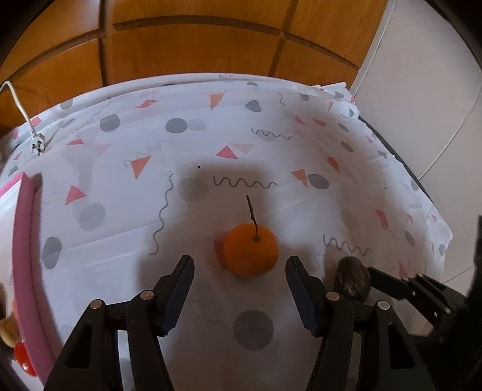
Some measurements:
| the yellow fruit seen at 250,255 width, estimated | 3.8 centimetres |
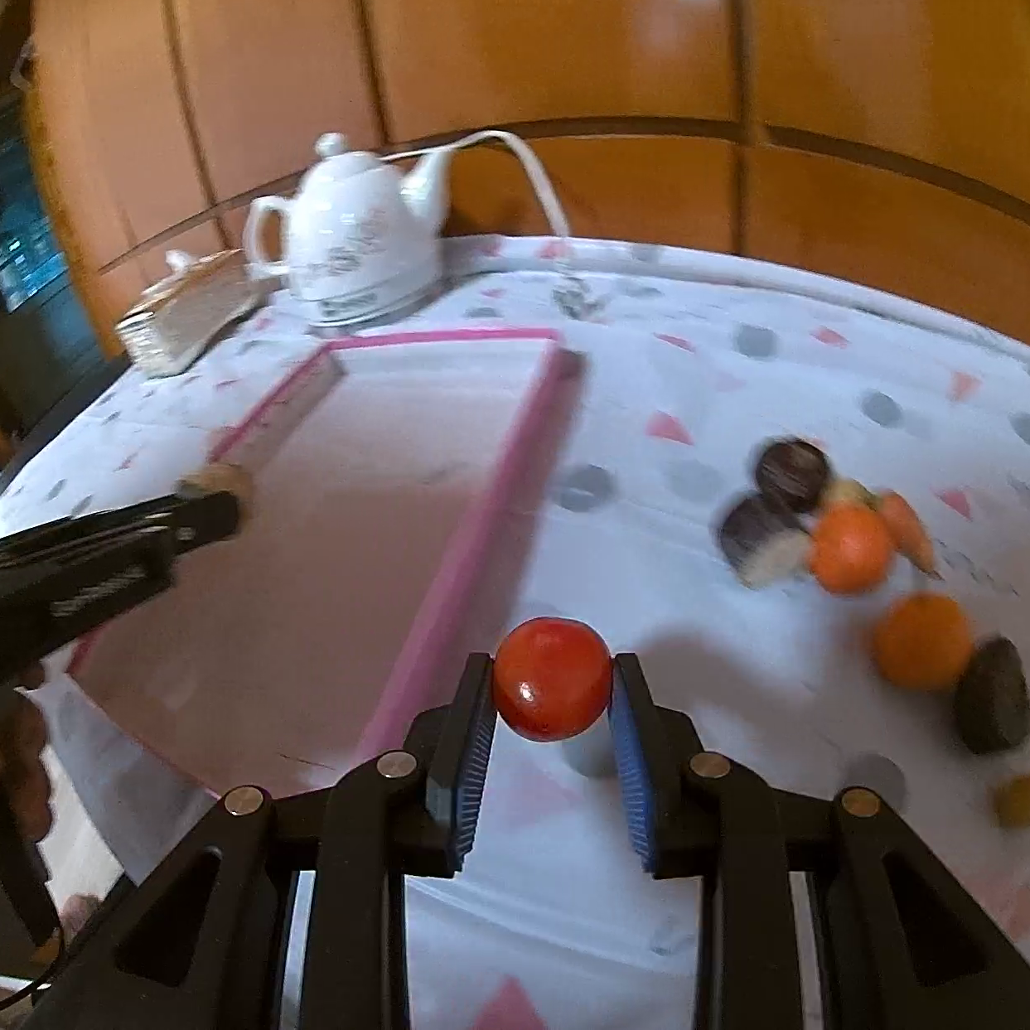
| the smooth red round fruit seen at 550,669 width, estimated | 2.7 centimetres |
